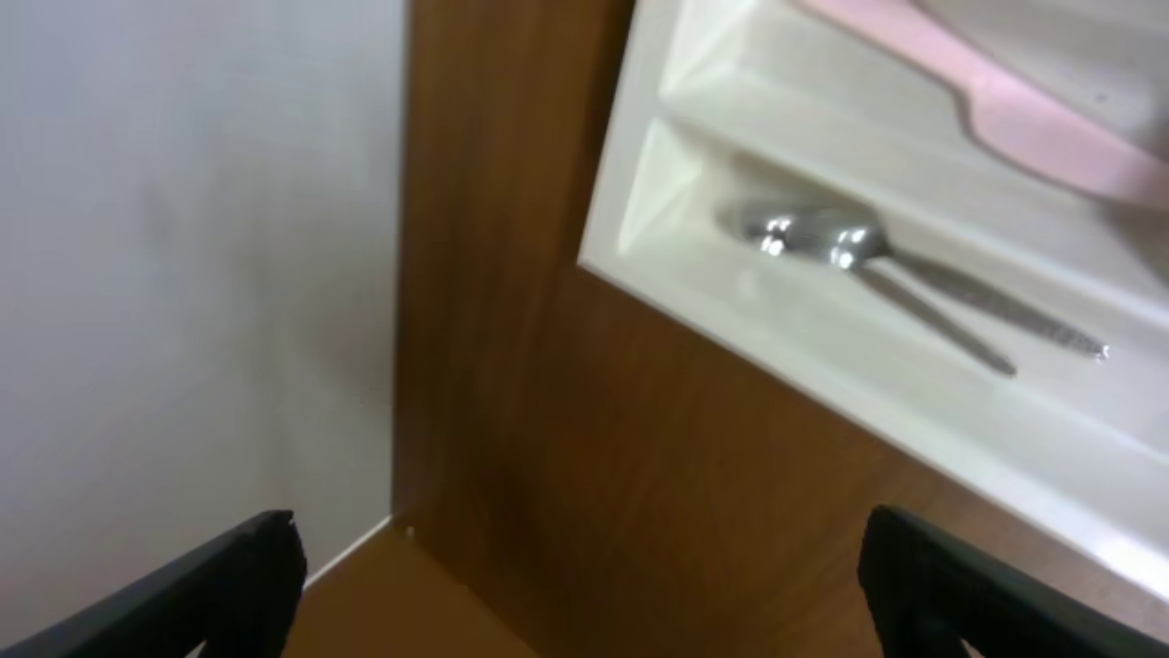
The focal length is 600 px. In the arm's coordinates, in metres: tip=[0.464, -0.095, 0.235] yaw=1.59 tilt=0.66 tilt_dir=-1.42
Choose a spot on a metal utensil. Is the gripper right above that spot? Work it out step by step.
Metal utensil: at (830, 236)
Going straight down, the gripper lands at: (911, 199)
Error right in the picture ≈ -0.033 m
Error up in the picture ≈ -0.028 m
Picture right, in the arm's axes = (cos(yaw), sin(yaw)) = (cos(1.59), sin(1.59)) = (-0.019, 1.000)
Picture up, in the arm's axes = (-sin(yaw), cos(yaw)) = (-1.000, -0.019)
Move = error right × picture right + error up × picture up = -0.033 × (-0.019, 1.000) + (-0.028) × (-1.000, -0.019) = (0.029, -0.032) m
New position = tip + move = (0.464, -0.095) + (0.029, -0.032) = (0.493, -0.127) m
Length of the move = √(0.029² + (-0.032)²) = 0.043 m
Lined up (within 0.02 m)? 0.043 ≥ 0.02, so no
